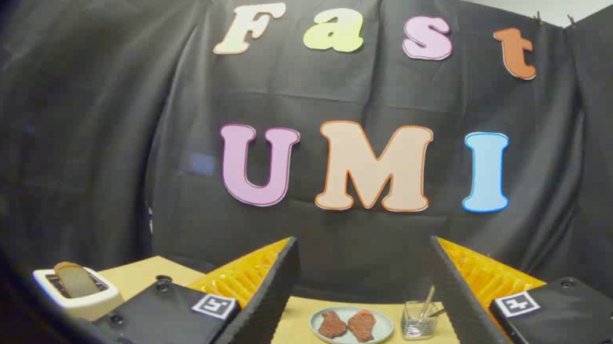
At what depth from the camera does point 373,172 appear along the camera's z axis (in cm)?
76.9

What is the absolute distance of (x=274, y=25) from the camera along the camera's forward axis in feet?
2.944

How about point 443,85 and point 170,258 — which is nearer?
point 443,85

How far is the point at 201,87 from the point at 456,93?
37.96 inches

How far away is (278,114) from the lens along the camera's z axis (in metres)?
0.862

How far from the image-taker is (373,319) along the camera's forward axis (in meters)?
0.564

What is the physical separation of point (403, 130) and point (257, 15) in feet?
2.801

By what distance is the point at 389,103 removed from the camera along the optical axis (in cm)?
77.6

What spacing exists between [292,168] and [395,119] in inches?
14.73

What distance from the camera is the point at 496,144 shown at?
684 mm

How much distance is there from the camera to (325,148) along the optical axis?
0.821 m

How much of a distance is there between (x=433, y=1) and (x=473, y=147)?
29.18 inches

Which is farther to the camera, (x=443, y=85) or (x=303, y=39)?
(x=303, y=39)

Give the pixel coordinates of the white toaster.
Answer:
(85, 304)

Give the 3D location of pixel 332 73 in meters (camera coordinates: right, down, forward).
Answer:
(0.076, -0.382, 0.826)

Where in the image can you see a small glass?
(416, 325)

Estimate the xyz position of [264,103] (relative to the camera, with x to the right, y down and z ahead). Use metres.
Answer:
(-0.154, -0.265, 0.877)

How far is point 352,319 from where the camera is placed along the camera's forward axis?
22.71 inches

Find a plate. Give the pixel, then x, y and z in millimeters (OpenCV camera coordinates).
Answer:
(351, 327), at (76, 448, 528)
